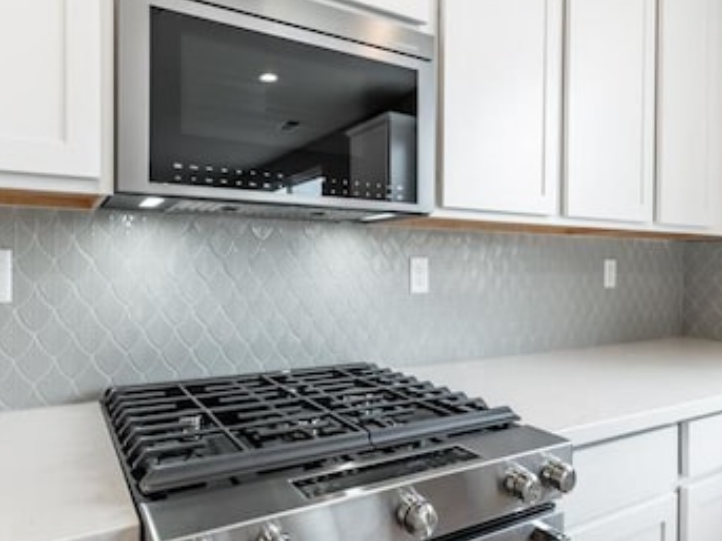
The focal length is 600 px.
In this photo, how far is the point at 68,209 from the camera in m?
1.33

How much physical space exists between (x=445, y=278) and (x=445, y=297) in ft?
0.20

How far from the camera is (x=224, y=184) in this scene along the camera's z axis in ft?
3.84

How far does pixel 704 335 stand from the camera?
284cm

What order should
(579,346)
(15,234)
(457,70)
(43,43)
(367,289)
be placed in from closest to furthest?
(43,43)
(15,234)
(457,70)
(367,289)
(579,346)

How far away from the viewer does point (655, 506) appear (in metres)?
1.52

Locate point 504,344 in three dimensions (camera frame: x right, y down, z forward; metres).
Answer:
(0.49, 0.26, 2.16)

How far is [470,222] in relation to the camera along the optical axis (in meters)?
1.70

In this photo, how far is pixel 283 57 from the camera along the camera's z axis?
1239 mm

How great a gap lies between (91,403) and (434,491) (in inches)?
32.7

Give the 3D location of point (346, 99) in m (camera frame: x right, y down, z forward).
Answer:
(-0.04, -0.38, 1.34)

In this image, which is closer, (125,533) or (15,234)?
(125,533)

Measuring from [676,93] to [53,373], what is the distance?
2158 millimetres

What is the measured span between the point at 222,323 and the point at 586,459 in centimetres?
92

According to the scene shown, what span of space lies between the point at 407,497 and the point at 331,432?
0.67 ft

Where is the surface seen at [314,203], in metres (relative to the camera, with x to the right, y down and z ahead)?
(-0.10, -0.14, 1.28)

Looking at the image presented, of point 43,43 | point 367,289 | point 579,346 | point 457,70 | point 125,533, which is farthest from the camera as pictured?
point 579,346

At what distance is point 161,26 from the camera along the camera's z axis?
3.61 ft

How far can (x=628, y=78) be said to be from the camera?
1991mm

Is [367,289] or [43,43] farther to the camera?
[367,289]

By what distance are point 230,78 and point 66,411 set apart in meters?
0.81

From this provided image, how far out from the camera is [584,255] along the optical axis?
2.41 metres
